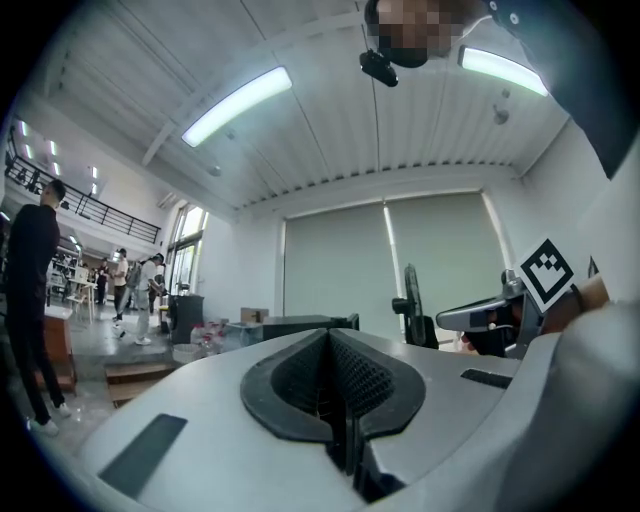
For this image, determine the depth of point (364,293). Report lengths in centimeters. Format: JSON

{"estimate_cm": 213.1}

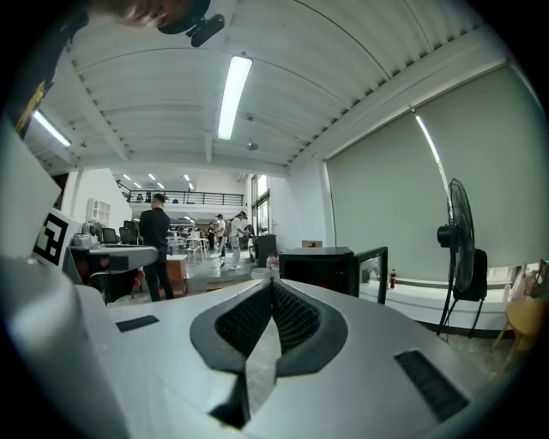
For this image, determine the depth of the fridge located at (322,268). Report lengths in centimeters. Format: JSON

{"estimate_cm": 69.3}

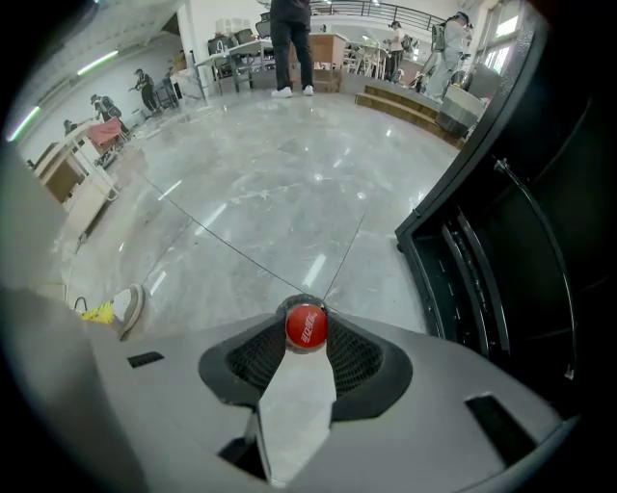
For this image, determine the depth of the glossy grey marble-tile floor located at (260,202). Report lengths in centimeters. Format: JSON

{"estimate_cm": 39.0}

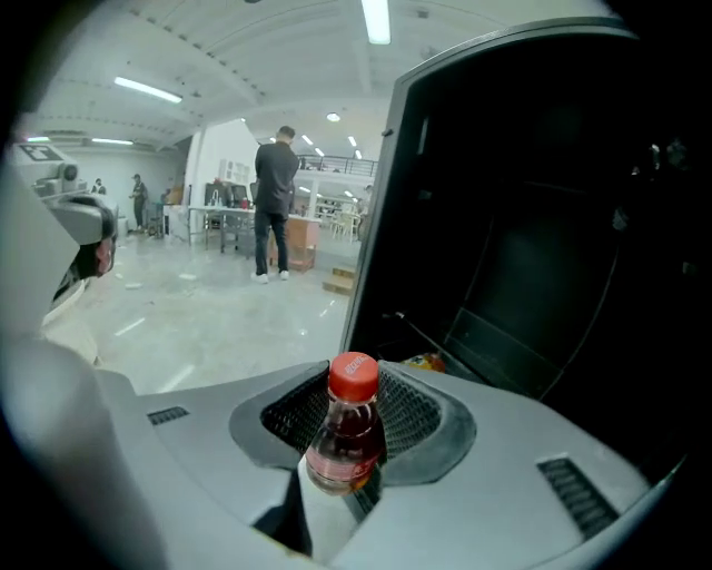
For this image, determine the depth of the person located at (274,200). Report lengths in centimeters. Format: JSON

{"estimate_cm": 158.6}

